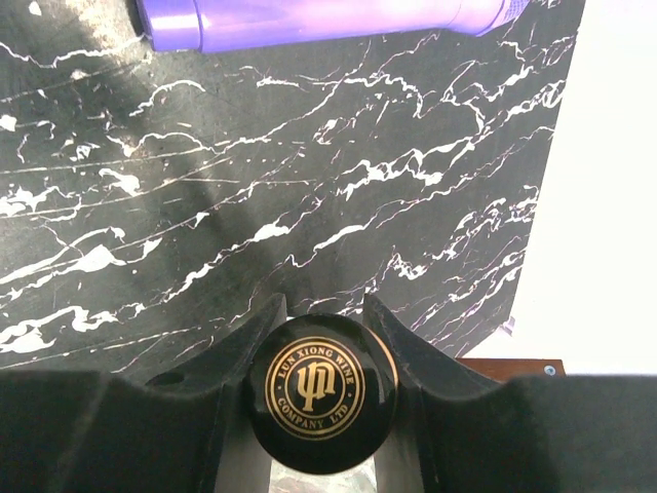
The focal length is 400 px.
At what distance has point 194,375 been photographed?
77 mm

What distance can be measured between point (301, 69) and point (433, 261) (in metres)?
0.261

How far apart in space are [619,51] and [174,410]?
0.473 metres

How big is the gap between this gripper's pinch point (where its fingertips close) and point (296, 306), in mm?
196

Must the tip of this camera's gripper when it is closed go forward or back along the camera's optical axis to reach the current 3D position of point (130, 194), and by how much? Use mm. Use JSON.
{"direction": "forward", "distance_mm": 70}

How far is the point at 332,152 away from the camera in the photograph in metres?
0.282

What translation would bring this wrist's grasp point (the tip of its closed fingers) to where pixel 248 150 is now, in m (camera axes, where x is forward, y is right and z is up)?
(0.096, -0.047, 0.081)

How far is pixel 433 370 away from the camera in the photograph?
8.1cm

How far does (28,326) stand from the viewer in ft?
0.730

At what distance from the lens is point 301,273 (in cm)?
32.6

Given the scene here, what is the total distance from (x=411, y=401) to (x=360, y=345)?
0.074 ft

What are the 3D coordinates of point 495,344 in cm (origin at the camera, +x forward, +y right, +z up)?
(67.9, 28.2, -15.9)

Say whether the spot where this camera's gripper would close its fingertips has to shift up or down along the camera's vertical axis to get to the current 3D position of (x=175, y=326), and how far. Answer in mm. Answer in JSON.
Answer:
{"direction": "down", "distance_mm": 33}

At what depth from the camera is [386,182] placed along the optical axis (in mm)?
329

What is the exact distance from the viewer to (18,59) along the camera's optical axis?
0.166m

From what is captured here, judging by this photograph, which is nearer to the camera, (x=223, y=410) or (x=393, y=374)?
(x=223, y=410)

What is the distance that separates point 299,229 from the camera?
0.301m

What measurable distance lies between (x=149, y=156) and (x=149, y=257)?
6.3 cm

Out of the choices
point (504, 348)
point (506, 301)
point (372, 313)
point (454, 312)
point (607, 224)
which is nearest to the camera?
point (372, 313)

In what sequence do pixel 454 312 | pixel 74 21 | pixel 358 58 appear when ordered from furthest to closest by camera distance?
pixel 454 312
pixel 358 58
pixel 74 21

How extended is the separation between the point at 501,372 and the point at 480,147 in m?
0.205

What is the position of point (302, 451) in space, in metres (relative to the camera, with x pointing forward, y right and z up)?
(0.080, -0.005, -0.040)

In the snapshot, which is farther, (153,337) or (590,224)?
(590,224)

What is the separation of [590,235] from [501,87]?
0.791ft

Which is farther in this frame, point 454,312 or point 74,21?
point 454,312

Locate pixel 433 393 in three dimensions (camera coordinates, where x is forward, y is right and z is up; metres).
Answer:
(0.063, 0.016, -0.022)

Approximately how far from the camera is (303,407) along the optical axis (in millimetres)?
80
